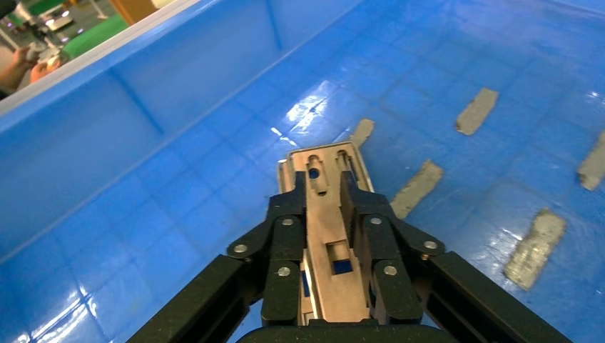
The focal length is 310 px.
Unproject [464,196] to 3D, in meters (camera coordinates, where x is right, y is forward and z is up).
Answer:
(0.093, 0.179, -0.012)

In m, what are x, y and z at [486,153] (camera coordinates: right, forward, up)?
(0.114, 0.192, 0.013)

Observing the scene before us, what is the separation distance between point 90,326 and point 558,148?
29.0cm

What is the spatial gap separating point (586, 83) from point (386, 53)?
0.137 meters

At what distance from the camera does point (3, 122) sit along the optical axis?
0.165 meters

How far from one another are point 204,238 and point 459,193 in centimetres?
15.4

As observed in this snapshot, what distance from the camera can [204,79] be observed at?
230 mm

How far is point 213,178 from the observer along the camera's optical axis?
0.695ft

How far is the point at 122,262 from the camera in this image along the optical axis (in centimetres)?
18.7

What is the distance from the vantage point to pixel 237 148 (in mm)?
223

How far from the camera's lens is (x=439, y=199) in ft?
0.592

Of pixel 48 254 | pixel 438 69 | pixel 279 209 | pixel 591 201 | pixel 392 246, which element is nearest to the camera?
pixel 392 246

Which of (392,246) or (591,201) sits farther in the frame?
(591,201)

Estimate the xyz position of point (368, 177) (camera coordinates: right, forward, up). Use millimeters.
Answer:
(39, 185, -1)

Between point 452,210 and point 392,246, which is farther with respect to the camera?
point 452,210

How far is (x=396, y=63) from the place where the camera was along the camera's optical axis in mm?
246

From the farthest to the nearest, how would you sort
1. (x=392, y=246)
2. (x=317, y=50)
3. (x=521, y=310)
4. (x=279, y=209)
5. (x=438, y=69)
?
(x=317, y=50), (x=438, y=69), (x=279, y=209), (x=392, y=246), (x=521, y=310)

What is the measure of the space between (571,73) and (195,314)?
27.5 cm

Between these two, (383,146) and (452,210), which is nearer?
(452,210)

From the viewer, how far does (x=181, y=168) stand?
0.220 m

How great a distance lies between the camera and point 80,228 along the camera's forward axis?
0.669 ft

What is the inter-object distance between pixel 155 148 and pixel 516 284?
0.241 meters
